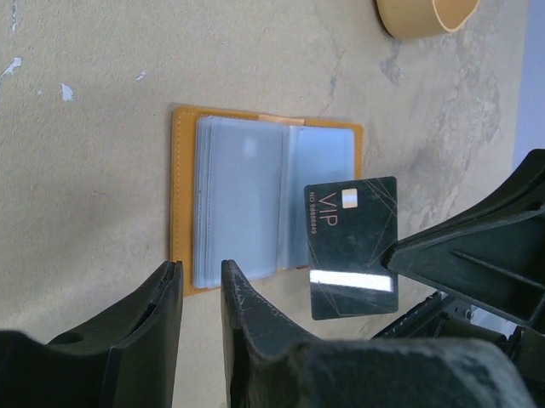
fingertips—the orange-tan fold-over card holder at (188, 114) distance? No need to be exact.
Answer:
86 millimeters
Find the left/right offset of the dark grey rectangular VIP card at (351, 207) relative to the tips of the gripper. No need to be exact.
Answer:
Right 85 millimeters
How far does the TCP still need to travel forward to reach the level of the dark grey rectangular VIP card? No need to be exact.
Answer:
64 millimeters
